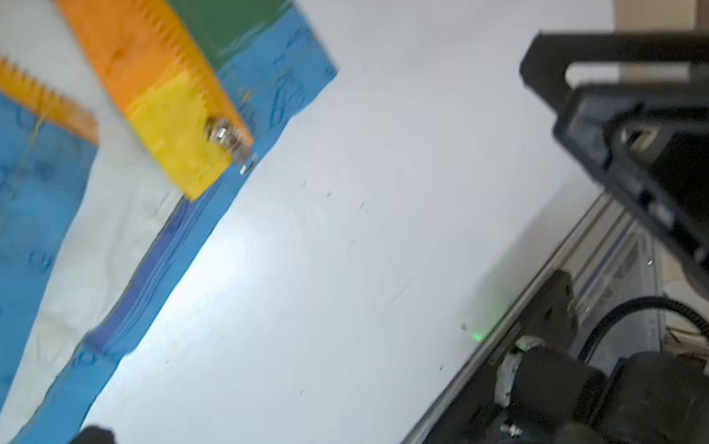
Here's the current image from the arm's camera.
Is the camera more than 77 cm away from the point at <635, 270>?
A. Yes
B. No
B.
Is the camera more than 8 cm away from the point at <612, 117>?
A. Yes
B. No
A.
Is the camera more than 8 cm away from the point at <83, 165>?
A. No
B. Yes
B.
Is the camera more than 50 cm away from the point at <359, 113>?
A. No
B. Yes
A.
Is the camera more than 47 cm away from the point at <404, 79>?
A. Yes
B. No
B.
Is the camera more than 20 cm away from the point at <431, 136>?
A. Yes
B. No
A.
